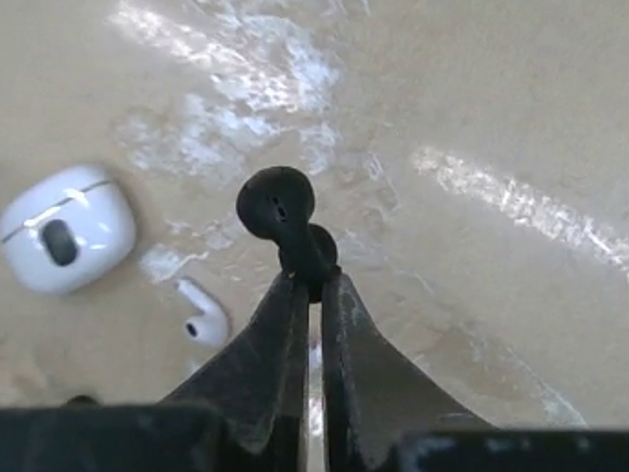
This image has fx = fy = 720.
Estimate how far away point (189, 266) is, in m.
0.30
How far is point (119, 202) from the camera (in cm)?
28.8
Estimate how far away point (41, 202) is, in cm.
28.5
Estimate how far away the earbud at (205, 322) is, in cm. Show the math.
Physical span ~ 2.4 cm
Endpoints: (199, 288), (210, 346)
Span in the image = sqrt((210 - 199)**2 + (346 - 288)**2) = 59 px
Distance from the camera = focal length * physical span / span in the image = 720 * 2.4 / 59 = 29.3 cm
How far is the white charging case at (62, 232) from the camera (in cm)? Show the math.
Physical span ~ 5.3 cm
Endpoints: (8, 260), (125, 201)
Span in the image = sqrt((125 - 8)**2 + (260 - 201)**2) = 131 px
Distance from the camera = focal length * physical span / span in the image = 720 * 5.3 / 131 = 29.1 cm
